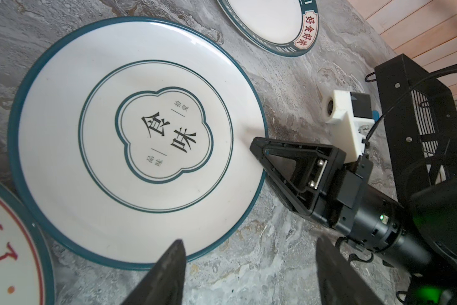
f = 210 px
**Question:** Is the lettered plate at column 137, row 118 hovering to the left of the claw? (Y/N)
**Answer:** Y.

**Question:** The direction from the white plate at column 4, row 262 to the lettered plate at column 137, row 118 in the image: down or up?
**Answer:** up

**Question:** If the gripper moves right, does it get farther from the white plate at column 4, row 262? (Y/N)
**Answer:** Y.

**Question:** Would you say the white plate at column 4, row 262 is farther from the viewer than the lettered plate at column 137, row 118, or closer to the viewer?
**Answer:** closer

